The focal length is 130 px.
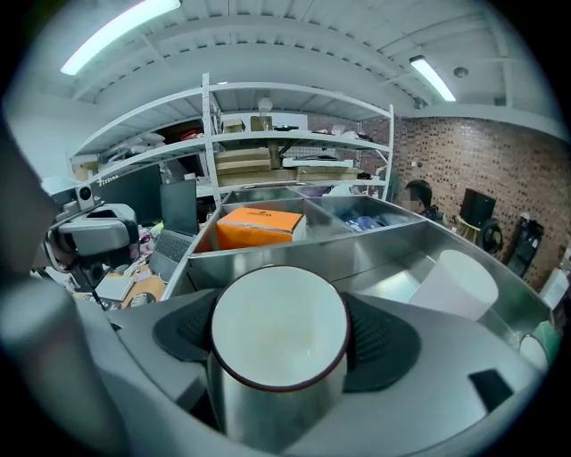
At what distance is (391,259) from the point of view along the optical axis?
219 millimetres

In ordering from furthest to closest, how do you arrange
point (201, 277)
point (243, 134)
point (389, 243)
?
point (243, 134) > point (389, 243) > point (201, 277)

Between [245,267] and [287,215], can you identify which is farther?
[287,215]

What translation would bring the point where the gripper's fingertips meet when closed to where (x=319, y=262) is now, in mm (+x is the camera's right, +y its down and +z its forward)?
(55, -5, 67)

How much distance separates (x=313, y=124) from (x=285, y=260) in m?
6.579

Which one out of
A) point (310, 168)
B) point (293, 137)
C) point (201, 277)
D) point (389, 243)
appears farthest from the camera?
point (310, 168)

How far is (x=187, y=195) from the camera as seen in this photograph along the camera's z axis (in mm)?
498

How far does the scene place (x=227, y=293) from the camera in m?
0.079

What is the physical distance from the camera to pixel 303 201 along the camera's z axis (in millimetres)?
352

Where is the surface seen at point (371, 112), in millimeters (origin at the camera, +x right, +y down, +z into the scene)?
(999, -1293, 1088)

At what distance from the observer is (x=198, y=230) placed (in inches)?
20.28

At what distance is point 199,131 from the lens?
2.444m

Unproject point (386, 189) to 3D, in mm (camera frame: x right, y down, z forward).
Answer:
(1309, -472, 1432)

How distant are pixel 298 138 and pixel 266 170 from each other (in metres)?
0.379

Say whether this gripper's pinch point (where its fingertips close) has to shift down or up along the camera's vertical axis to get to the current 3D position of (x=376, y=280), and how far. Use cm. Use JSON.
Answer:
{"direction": "down", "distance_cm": 3.7}

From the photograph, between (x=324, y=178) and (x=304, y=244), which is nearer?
(x=304, y=244)

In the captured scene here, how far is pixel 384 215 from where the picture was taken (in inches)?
13.48

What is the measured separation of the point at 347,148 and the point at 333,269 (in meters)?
1.923

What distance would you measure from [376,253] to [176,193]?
2.510ft

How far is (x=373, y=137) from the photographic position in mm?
2774

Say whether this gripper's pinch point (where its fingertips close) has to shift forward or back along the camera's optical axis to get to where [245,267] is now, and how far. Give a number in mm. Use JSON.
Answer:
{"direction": "forward", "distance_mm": 45}

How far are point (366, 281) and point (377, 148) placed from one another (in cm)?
163.0

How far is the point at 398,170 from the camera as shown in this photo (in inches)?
94.56

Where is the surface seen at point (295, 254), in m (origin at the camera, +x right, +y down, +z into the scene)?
(0.015, 0.034, 0.159)

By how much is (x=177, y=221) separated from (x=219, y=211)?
461mm

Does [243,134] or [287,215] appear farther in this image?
[243,134]

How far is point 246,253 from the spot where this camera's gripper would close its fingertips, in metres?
0.056
